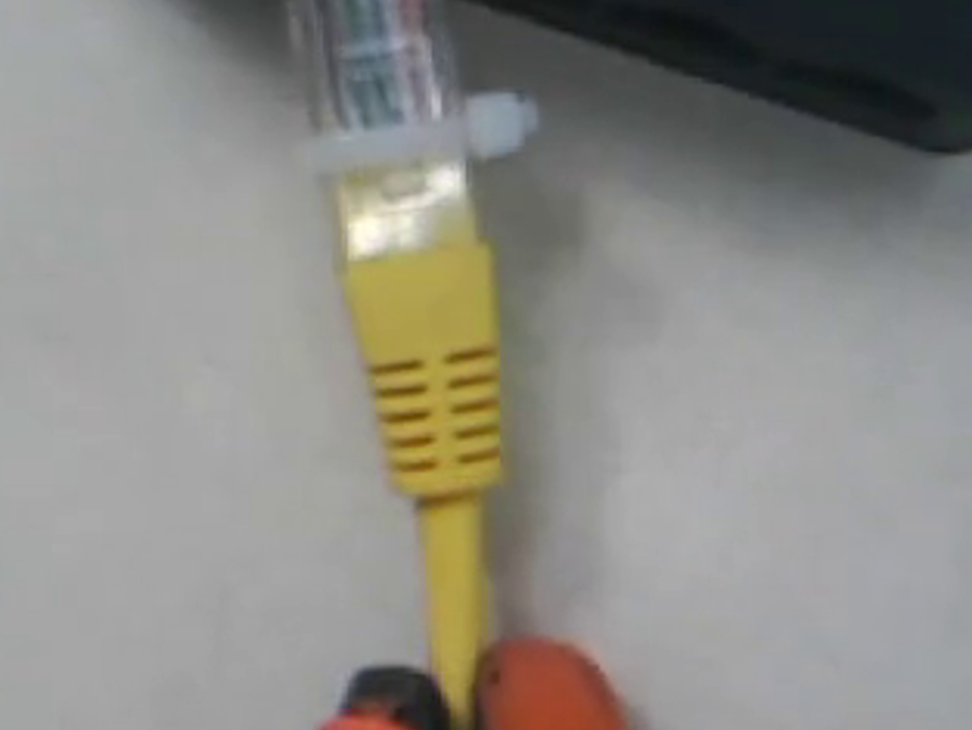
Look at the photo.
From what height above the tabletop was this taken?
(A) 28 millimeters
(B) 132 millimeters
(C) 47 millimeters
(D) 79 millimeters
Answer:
(B)
